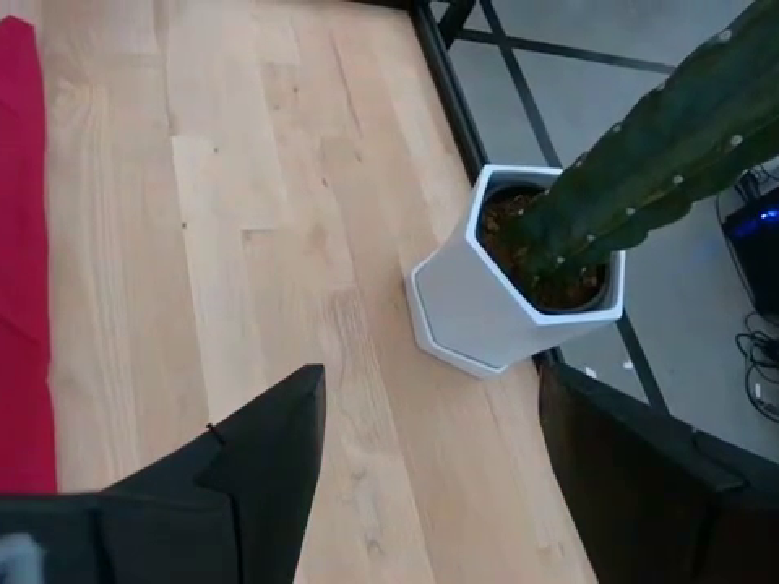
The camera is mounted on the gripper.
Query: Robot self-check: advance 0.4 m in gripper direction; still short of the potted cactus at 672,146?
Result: no
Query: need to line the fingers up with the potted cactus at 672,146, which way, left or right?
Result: right
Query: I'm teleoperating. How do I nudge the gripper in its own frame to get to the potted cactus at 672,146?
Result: right by 0.141 m / up by 0.033 m / forward by 0.185 m
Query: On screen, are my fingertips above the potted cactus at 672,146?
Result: no
